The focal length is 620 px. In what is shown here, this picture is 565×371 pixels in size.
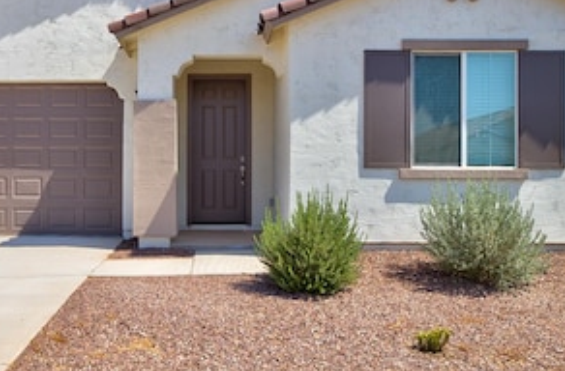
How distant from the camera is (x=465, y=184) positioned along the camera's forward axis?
340 inches

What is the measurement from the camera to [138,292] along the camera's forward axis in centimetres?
636

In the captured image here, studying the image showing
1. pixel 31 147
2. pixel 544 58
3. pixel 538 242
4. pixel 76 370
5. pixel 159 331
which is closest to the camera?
pixel 76 370

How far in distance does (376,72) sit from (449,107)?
44.0 inches

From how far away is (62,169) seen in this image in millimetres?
10491

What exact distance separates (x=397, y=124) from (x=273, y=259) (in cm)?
306

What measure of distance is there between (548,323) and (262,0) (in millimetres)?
6044

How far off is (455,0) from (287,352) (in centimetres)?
594

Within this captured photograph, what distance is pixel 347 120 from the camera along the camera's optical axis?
857 centimetres

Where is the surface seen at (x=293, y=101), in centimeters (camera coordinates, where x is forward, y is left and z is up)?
(851, -12, 116)

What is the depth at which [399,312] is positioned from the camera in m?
5.94

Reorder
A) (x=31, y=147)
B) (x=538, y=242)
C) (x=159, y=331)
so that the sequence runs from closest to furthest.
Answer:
(x=159, y=331) → (x=538, y=242) → (x=31, y=147)

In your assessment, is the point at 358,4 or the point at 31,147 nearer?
the point at 358,4

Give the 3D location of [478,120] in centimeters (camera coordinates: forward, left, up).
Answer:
(876, -263, 89)

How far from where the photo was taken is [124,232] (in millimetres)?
10463

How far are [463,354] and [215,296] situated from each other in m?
2.47

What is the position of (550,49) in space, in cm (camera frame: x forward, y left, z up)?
(882, -359, 186)

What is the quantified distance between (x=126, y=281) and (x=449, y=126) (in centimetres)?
480

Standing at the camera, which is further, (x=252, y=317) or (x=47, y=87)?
(x=47, y=87)

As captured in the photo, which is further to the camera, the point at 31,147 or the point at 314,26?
the point at 31,147

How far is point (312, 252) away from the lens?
249 inches

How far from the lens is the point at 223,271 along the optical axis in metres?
7.50

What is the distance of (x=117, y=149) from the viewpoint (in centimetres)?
1055
